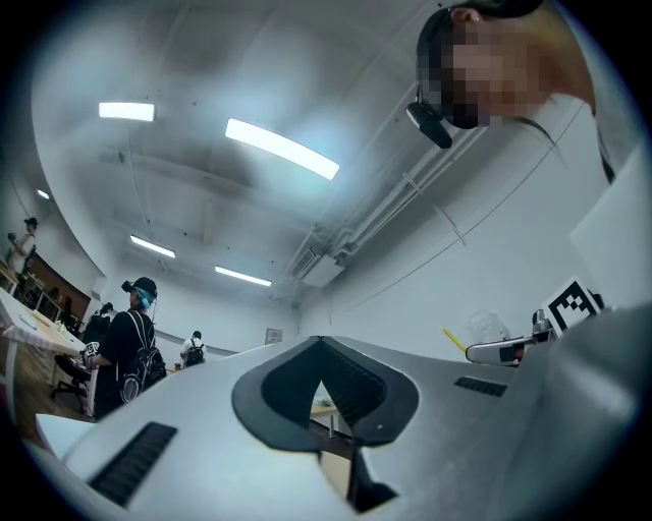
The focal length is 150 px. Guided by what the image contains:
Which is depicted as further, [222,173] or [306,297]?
[306,297]

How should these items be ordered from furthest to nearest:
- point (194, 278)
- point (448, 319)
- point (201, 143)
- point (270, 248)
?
point (194, 278), point (270, 248), point (201, 143), point (448, 319)

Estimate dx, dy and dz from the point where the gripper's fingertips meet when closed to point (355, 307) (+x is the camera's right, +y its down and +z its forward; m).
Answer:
(0.527, 0.811, 2.559)

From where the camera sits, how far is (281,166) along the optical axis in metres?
2.096

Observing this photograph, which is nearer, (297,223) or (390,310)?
(390,310)

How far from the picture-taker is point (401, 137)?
1836 mm

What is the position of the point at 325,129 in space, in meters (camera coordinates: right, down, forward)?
(0.003, -1.819, 1.756)

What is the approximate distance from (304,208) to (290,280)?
7.191 ft

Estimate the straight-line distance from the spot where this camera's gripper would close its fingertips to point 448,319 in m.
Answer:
1.837

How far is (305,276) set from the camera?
3204 millimetres

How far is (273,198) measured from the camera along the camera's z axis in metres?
2.359

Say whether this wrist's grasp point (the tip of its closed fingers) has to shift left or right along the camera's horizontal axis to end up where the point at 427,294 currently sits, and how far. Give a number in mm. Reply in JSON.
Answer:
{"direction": "right", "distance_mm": 1199}

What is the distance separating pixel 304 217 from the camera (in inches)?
109.65

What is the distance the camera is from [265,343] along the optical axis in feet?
13.113

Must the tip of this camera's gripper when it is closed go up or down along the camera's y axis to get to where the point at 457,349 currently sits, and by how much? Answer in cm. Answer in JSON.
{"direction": "down", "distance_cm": 83.2}

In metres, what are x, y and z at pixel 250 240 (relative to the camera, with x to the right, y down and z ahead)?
(-1.632, -0.423, 3.123)

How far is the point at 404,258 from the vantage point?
2041mm

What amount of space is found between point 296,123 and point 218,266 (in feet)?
9.651

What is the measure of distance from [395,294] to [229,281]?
4.264 meters

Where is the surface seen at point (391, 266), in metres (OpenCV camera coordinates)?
(1.012, 0.093, 2.229)

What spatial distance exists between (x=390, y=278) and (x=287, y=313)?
3781 millimetres

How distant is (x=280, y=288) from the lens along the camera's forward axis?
14.713 feet

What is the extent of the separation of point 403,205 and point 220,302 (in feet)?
16.216

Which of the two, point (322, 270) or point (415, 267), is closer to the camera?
point (415, 267)

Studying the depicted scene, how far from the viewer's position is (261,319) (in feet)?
14.065

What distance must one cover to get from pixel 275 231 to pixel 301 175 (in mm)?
1237

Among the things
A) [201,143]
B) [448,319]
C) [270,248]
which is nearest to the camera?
[448,319]
